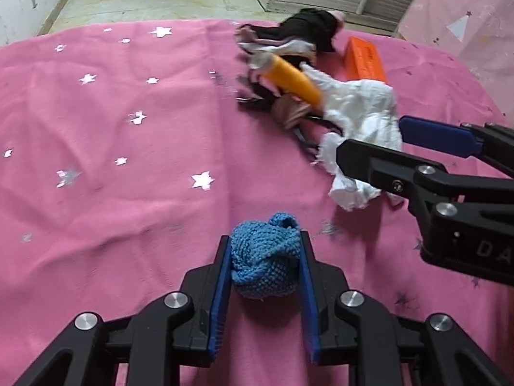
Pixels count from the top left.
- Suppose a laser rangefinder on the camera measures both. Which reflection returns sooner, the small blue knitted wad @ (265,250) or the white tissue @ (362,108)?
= the small blue knitted wad
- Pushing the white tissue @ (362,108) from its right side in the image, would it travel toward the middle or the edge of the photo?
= the middle
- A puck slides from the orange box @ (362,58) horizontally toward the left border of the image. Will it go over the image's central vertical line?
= yes
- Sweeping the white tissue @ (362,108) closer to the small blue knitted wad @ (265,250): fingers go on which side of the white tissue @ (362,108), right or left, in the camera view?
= right
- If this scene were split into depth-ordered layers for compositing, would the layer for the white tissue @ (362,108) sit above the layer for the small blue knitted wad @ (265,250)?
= no
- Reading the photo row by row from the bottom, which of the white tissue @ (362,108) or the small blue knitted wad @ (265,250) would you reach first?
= the small blue knitted wad
